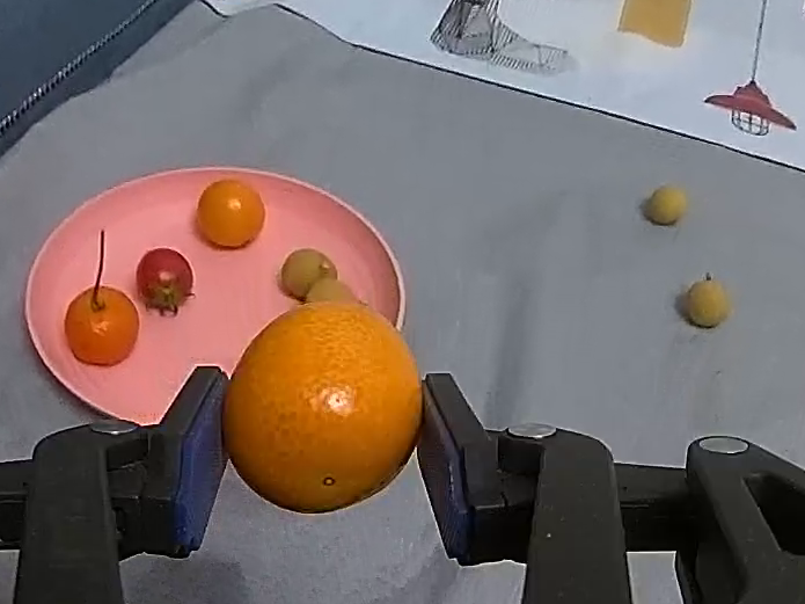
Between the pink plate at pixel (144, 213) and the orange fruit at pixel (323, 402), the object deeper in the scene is the pink plate.
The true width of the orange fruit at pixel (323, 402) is 3.0 centimeters.
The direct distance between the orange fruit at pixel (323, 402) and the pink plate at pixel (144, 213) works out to 40.8 centimeters.
